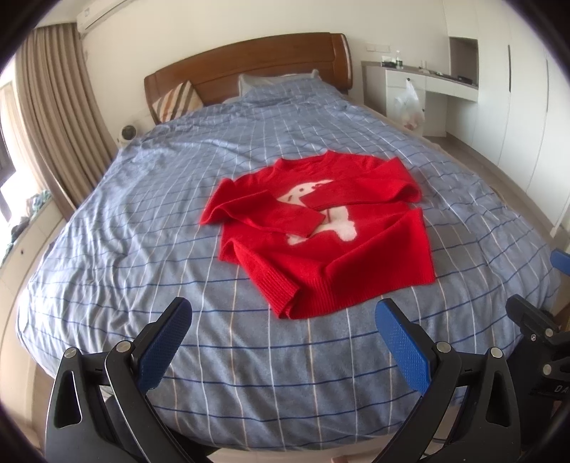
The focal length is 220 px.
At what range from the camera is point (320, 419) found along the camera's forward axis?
199mm

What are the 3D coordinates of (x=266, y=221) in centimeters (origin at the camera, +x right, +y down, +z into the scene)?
(-2.7, -2.6, 38.4)

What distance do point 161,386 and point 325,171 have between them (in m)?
0.531

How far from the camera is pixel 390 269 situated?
274mm

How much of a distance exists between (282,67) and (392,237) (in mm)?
1775

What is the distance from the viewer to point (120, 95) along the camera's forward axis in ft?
4.623

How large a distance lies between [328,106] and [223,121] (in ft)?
1.968

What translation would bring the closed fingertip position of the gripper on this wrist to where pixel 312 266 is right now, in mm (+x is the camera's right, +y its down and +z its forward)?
(37, 2, 132)

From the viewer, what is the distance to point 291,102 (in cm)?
115.4

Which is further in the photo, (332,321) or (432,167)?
(432,167)

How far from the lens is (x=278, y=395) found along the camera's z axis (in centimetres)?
21.7

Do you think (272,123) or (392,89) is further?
(392,89)

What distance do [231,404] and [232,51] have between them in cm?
205.5

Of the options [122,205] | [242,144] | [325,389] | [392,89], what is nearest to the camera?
[325,389]

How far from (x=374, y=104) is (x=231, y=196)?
1.804 metres

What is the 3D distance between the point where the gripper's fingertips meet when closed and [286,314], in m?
0.136

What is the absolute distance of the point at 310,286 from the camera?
26.0 cm

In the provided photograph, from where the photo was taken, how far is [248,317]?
0.270m

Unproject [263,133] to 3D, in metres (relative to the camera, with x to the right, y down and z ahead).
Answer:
(-0.077, -0.418, 0.819)

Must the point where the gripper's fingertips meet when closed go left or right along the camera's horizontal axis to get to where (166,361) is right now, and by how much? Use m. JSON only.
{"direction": "left", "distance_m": 0.050}

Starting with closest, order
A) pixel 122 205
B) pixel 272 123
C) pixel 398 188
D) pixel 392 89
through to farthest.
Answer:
pixel 398 188, pixel 122 205, pixel 272 123, pixel 392 89

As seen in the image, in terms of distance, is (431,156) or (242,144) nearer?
(431,156)

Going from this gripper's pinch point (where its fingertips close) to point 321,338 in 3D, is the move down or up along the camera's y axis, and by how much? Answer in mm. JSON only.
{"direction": "down", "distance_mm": 86}

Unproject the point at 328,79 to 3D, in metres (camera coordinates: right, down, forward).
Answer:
(0.394, -1.313, 1.476)

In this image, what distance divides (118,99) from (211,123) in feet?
4.818

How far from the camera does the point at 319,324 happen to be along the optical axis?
249mm

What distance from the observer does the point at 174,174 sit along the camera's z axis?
26.07 inches
